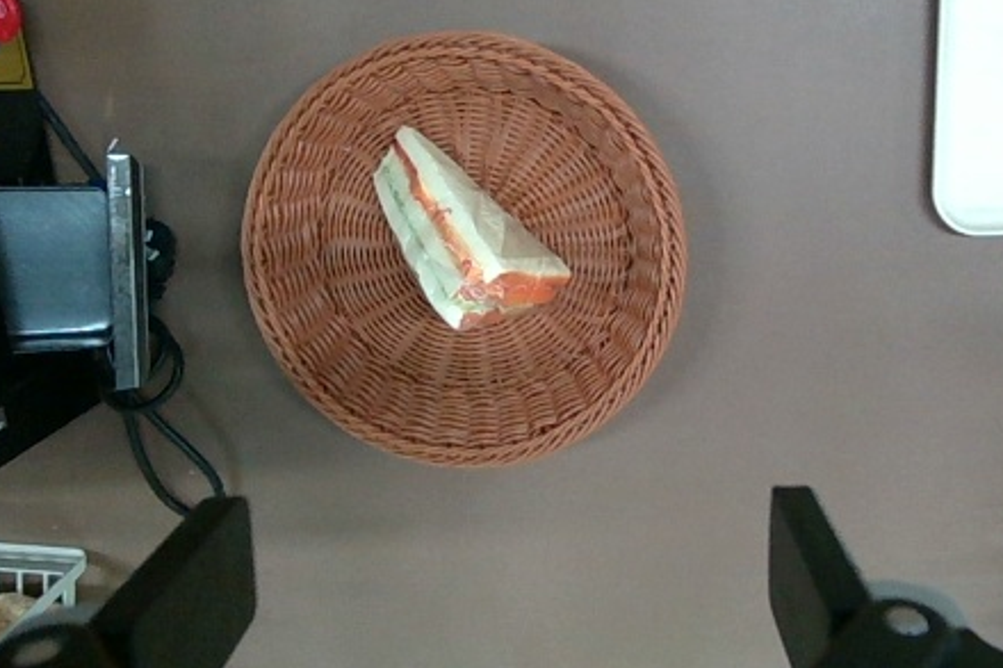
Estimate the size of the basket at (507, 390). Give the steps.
True size ≈ 29.1 cm
Edge pixels: (242, 248), (685, 248)
Size in the image = 685 - 242 = 443 px
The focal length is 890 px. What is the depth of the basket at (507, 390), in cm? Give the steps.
Depth = focal length · true size / size in the image = 890 · 29.1 / 443 = 58.5 cm
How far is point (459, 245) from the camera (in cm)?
52.0
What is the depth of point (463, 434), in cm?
61.9
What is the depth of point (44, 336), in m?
0.577
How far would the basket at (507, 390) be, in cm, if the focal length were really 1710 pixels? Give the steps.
Depth = focal length · true size / size in the image = 1710 · 29.1 / 443 = 112.3 cm
